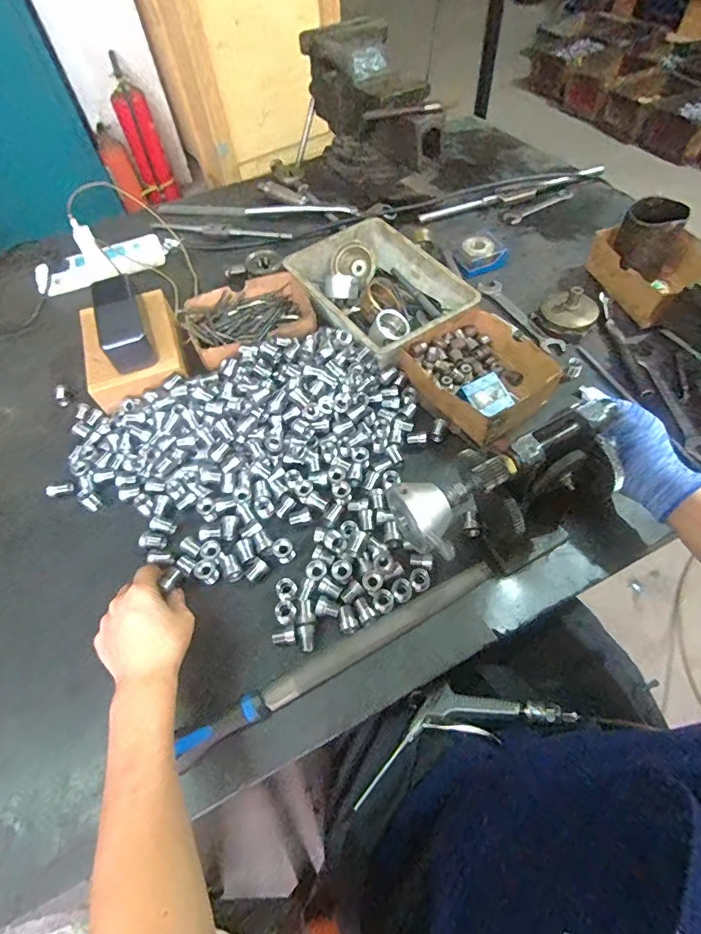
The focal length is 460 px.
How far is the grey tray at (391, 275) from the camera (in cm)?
66.3
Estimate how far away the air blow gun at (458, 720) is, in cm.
51.4
